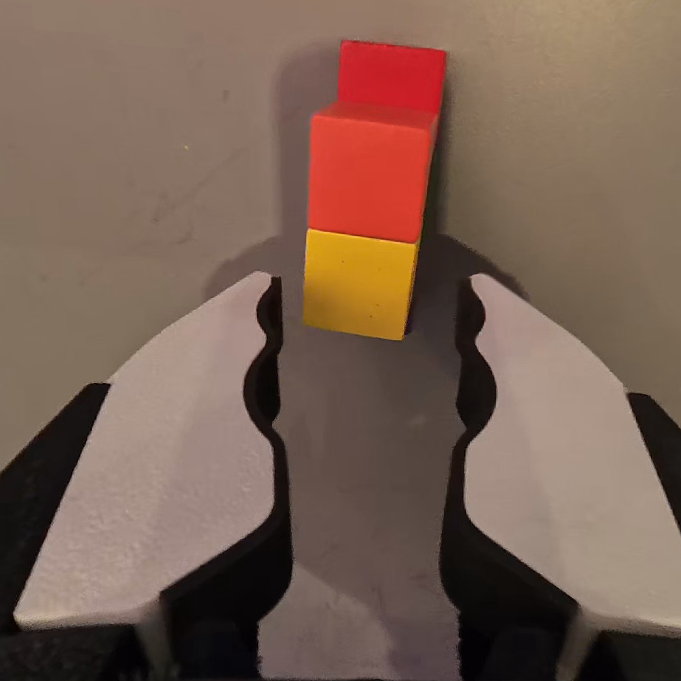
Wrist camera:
[INFO] viewer distance to pixel [238, 235] (centimeters): 19
[INFO] true distance pixel [238, 235] to pixel [509, 238] (centimeters): 9
[INFO] measured depth of pixel [552, 217] (centimeters): 17
[INFO] pixel [648, 570] camera depth (centimeters): 7
[INFO] which farther pixel [250, 483] or pixel [509, 238]: pixel [509, 238]
[INFO] pixel [300, 275] z-depth (centimeters): 19
[INFO] estimated depth of pixel [519, 484] (centimeters): 8
[INFO] d(pixel [300, 275], pixel [519, 484]) (centimeters): 13
